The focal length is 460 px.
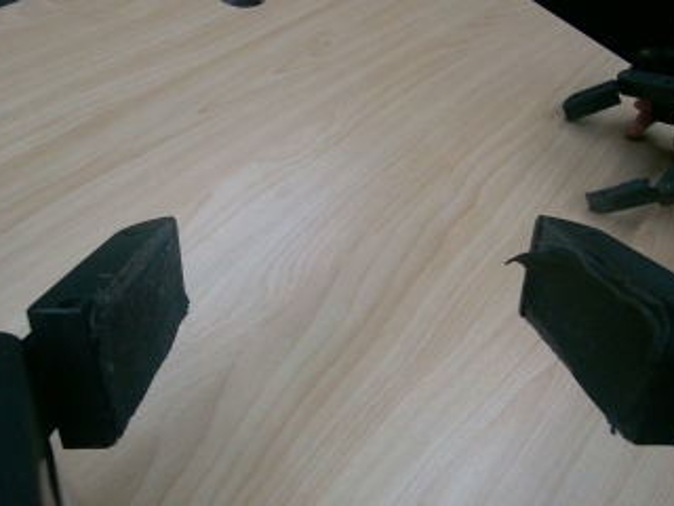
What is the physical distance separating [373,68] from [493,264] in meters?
0.20

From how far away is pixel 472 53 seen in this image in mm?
428

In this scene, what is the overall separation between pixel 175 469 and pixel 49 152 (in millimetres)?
222

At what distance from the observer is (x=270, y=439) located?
23.9 centimetres

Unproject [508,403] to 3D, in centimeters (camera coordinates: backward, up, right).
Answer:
(-27.0, -8.8, 10.1)

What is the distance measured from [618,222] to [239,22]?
1.158 feet

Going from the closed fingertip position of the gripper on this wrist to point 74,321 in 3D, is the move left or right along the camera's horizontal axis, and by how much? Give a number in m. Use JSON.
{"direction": "left", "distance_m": 0.046}

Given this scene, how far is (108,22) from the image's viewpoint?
0.37 m

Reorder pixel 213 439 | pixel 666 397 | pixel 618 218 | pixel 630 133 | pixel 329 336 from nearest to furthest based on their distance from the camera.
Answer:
1. pixel 666 397
2. pixel 213 439
3. pixel 329 336
4. pixel 618 218
5. pixel 630 133

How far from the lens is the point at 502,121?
389mm

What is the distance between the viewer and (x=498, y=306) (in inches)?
11.83

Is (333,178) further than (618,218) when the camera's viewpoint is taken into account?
No

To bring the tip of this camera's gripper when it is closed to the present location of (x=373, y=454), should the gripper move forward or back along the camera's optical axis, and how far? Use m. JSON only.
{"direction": "forward", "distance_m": 0.133}

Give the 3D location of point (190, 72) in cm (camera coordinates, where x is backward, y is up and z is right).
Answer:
(-35.7, 14.2, -11.6)

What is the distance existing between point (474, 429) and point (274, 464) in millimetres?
114

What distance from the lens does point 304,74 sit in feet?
1.24

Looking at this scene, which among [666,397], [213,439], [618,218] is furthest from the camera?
[618,218]

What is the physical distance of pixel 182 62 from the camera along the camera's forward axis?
0.36 meters

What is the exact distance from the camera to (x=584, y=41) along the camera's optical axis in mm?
470

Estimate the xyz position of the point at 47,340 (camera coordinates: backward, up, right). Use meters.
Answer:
(-0.068, -0.013, -0.044)

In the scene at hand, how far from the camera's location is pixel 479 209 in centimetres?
33.8

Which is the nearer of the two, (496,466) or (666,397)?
(666,397)

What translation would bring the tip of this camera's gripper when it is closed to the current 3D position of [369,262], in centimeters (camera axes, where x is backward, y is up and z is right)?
(-18.9, -0.4, 1.4)

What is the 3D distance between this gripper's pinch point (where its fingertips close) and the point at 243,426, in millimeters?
166

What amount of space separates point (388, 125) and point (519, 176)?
11.0cm

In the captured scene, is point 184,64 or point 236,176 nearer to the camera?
point 236,176

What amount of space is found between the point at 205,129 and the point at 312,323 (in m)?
0.17
